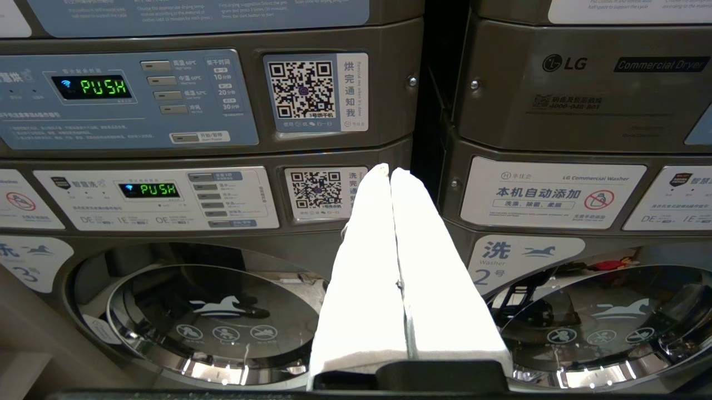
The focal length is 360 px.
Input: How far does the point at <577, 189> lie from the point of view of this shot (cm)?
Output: 45 cm
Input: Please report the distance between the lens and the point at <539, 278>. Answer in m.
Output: 0.59 m
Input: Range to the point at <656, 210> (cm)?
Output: 46 cm
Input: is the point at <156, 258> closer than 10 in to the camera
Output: no
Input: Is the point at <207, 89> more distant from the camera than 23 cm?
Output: yes
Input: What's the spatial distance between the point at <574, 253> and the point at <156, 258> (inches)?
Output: 26 in
